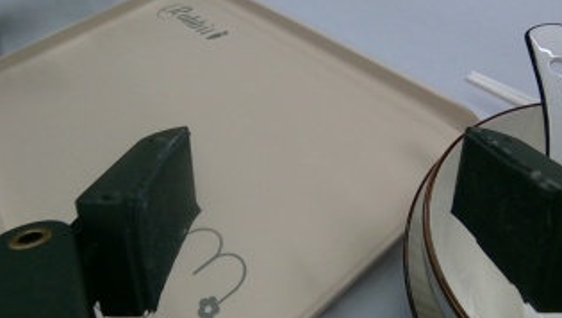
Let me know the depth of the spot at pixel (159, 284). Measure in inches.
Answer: 3.3 in, roughly.
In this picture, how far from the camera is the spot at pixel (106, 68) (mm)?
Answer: Looks like 357 mm.
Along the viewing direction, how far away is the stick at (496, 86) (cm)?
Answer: Close to 25.3 cm.
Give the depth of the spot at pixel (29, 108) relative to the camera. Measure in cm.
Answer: Its depth is about 33.5 cm.
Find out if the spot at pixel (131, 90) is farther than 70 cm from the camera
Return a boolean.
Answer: false
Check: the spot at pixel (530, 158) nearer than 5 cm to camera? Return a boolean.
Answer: false
